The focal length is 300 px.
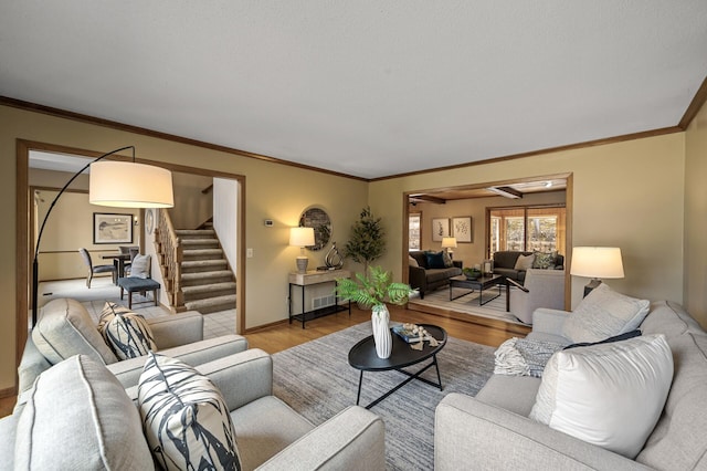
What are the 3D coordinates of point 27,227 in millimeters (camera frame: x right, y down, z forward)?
(-2737, -69, 2512)

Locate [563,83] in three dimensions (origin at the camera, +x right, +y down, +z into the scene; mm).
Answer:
(1448, -1045, 2061)

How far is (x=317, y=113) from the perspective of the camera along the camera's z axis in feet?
8.54

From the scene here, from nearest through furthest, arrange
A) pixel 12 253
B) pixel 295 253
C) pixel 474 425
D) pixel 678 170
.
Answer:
pixel 474 425 → pixel 12 253 → pixel 678 170 → pixel 295 253

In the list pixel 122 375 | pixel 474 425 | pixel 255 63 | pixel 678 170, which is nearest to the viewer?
pixel 474 425

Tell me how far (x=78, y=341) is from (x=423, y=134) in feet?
10.2

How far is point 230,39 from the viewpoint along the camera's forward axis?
1613 mm

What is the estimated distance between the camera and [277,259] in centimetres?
430

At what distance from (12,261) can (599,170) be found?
568cm

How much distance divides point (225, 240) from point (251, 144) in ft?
9.38

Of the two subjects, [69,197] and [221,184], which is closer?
[221,184]

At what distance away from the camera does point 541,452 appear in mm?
1003

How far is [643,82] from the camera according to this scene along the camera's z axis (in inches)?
80.9

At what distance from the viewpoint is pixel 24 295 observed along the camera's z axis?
2.50 meters

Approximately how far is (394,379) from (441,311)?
2440mm

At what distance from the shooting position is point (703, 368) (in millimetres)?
1091

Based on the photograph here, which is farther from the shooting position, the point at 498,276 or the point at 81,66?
the point at 498,276

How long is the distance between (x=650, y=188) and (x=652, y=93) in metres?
1.31

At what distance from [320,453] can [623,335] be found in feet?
5.29

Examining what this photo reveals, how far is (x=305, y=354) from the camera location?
3250mm

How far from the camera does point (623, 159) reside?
321 centimetres

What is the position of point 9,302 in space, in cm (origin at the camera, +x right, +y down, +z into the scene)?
(-280, 54, 244)

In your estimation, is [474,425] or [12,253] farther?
[12,253]
